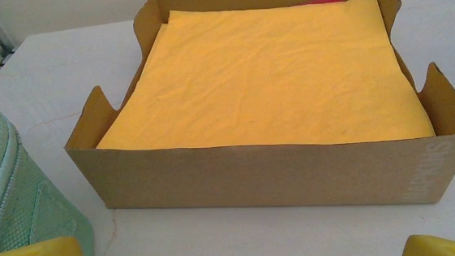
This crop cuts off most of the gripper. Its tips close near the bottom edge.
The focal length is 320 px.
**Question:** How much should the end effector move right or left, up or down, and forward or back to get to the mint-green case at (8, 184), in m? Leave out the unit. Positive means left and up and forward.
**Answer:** [0.09, 0.00, 0.03]

